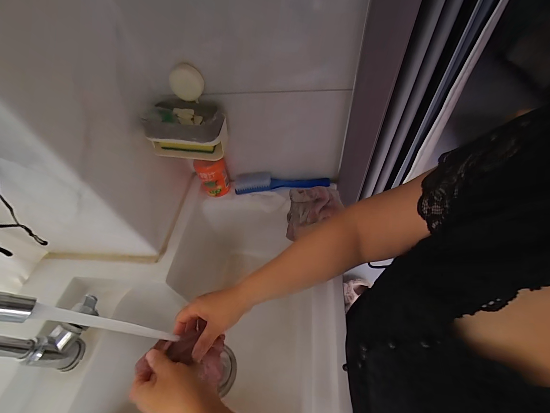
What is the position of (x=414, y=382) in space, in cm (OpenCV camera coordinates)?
(10.9, 13.7, 18.6)

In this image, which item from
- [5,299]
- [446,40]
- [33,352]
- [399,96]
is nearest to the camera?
[5,299]

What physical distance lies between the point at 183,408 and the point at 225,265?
18.05 inches

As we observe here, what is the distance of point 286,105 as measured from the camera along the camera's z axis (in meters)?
0.458

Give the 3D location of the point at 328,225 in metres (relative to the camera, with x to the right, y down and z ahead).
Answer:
(0.080, 0.028, 0.357)

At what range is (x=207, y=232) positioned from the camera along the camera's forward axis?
26.47 inches

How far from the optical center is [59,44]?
1.236 feet

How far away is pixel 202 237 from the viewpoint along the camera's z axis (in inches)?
26.72

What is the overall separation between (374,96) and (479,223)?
427 millimetres

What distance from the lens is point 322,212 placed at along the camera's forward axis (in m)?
0.514

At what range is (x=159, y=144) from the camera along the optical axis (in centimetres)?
45.2

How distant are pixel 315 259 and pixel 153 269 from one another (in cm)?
32.7

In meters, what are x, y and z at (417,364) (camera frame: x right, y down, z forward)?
(0.115, 0.127, 0.192)

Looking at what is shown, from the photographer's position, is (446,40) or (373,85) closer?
(373,85)

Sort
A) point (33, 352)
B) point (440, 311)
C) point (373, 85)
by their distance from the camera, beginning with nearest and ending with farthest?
point (440, 311), point (33, 352), point (373, 85)

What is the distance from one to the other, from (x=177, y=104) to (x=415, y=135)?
70.5 centimetres

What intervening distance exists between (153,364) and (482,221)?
0.411 m

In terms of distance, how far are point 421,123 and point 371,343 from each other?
2.327ft

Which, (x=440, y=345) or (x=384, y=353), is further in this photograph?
(x=384, y=353)

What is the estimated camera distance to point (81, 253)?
51.2 centimetres

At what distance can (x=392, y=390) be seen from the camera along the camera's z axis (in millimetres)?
197

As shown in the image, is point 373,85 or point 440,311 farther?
point 373,85

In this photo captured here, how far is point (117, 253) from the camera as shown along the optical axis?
497 millimetres
